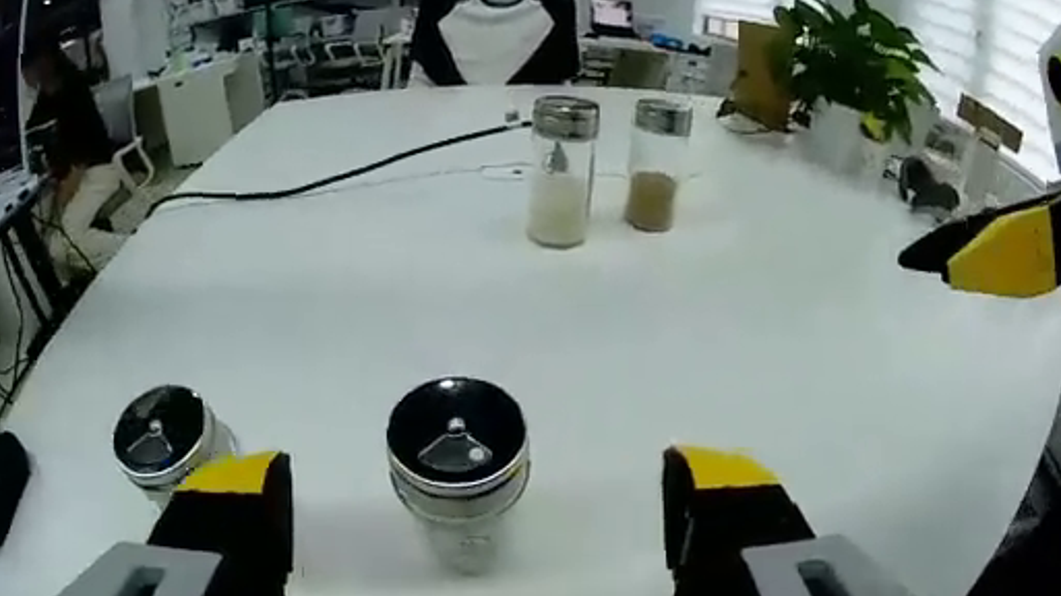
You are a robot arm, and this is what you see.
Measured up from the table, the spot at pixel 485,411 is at 8.8 cm.
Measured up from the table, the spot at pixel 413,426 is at 8.8 cm.
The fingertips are 8.6 cm off the table.
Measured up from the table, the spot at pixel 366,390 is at 0.0 cm.
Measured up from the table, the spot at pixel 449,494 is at 8.4 cm.
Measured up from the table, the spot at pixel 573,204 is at 4.1 cm.
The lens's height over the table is 19.8 cm.
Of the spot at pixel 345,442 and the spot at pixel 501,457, the spot at pixel 501,457 is higher.
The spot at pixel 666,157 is 7.6 cm above the table.
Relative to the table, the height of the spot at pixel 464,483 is 8.7 cm.
